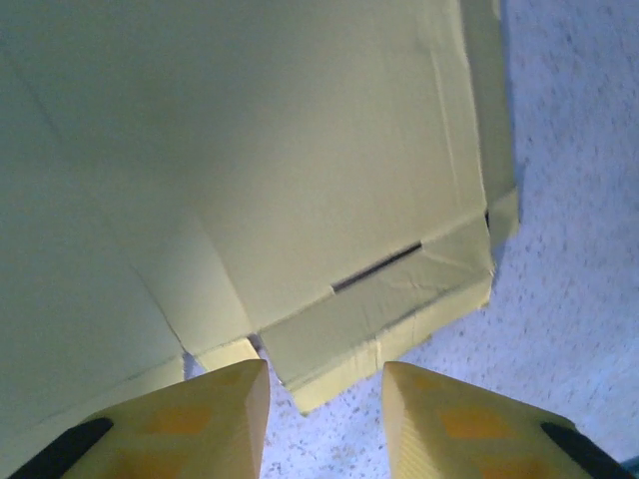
- distance camera to the spot at (3,186): 0.132m
- depth to the spot at (412,144): 0.183m
- camera depth of the spot at (317,445): 0.222m
- the spot at (147,415) distance to camera: 0.066m
- viewer distance to the spot at (108,118): 0.137m
- far object the spot at (566,267) vs the spot at (516,93): the spot at (566,267)
